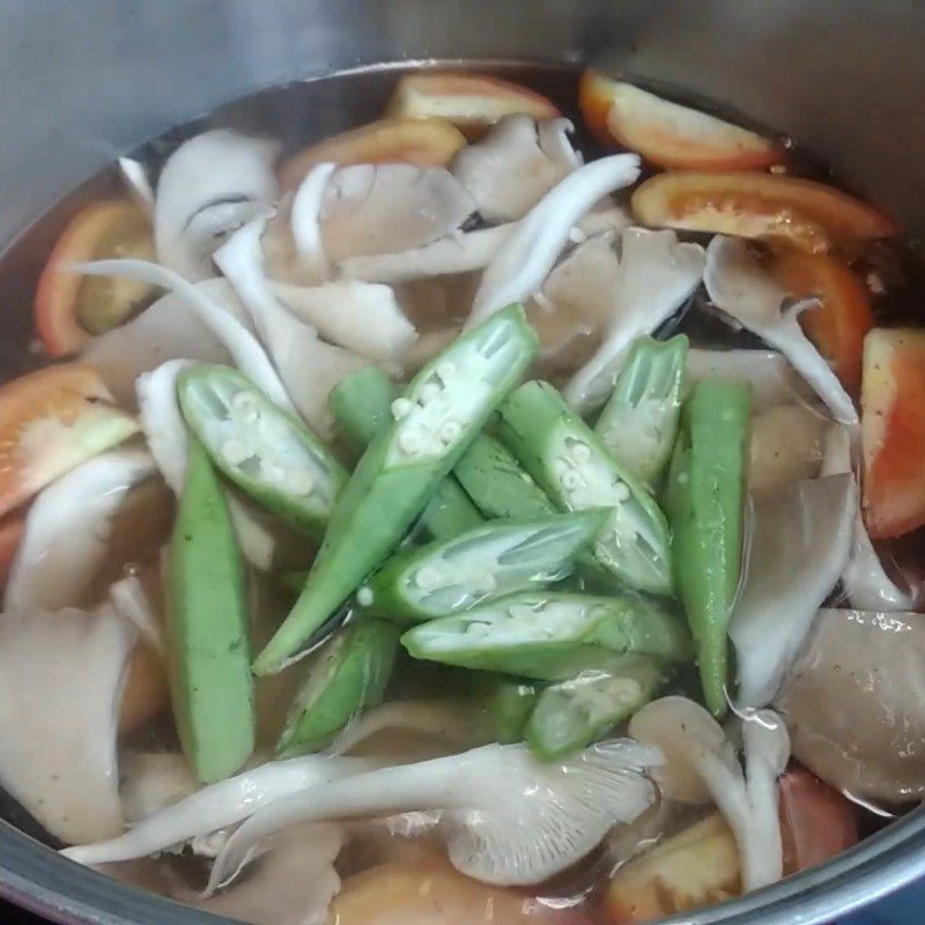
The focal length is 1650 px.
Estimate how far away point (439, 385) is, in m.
0.331
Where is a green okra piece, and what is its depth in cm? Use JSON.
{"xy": [407, 468], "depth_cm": 31.9}
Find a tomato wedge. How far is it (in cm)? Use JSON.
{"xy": [760, 209], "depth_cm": 39.6}
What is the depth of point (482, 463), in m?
0.331
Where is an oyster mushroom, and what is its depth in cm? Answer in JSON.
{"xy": [480, 806], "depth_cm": 30.6}
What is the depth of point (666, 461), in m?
0.341
